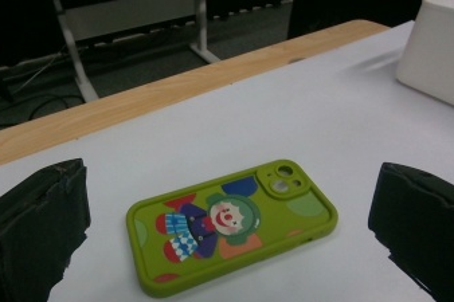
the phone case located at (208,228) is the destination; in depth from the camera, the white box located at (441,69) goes closer
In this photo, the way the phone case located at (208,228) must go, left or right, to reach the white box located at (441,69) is right.
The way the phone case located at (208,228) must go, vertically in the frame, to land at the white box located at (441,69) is up.
